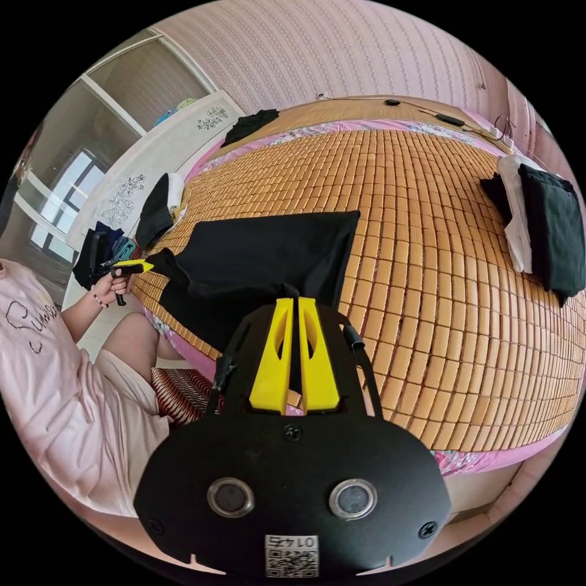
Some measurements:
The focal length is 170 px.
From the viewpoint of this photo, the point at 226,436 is 4.2 centimetres away.
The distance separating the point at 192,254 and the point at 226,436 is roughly 64.8 centimetres.
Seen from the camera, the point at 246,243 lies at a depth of 46.8 centimetres.
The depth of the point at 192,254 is 55.1 centimetres.
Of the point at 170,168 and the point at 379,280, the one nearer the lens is the point at 379,280.
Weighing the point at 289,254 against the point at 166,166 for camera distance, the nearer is the point at 289,254.
